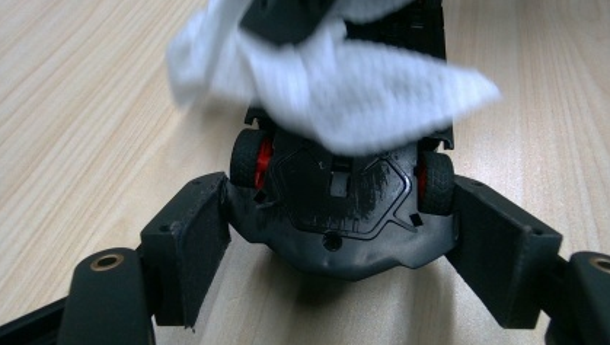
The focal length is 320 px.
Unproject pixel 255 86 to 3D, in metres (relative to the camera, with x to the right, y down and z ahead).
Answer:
(-0.015, -0.026, 0.097)

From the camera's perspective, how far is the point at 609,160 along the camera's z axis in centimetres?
12.1

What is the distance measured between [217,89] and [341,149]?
0.048 meters

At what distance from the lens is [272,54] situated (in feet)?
0.323

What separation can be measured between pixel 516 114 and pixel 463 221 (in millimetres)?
86

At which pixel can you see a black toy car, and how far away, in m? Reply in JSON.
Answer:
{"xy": [338, 208], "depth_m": 0.078}

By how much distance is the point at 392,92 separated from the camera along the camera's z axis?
0.265 feet

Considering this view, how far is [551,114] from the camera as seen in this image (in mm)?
134

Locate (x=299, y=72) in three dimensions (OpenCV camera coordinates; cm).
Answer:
(-0.2, -3.0, 9.4)

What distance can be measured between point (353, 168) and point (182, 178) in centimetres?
8.7

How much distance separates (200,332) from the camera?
106mm

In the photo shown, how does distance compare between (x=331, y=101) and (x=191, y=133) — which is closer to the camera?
(x=331, y=101)

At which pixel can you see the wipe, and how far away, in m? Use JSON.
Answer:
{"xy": [338, 85], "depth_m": 0.081}

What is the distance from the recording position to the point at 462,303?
102 mm

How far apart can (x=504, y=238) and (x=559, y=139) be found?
92 millimetres

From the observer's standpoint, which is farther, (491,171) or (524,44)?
(524,44)

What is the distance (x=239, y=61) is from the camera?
99mm

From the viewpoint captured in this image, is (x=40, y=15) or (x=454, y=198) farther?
(x=40, y=15)

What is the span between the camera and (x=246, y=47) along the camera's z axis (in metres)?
0.098
